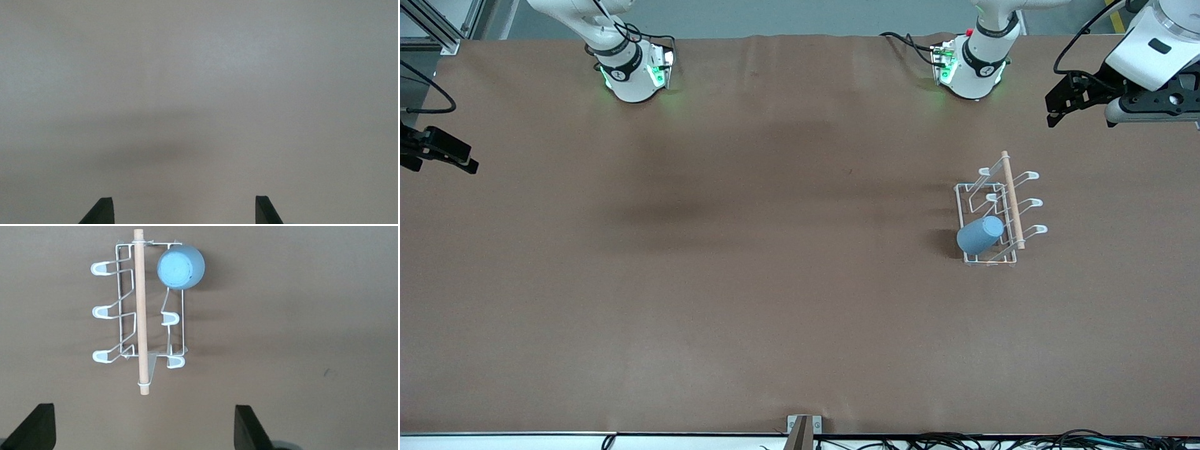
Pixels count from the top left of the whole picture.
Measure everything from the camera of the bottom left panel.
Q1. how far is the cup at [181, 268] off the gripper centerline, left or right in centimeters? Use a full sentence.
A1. The arm's lateral step to align the jaws with the cup at [181, 268] is 4 cm right.

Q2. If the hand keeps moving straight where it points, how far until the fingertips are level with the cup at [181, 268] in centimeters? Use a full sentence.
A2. The remaining forward travel before the fingers are even with the cup at [181, 268] is 29 cm.

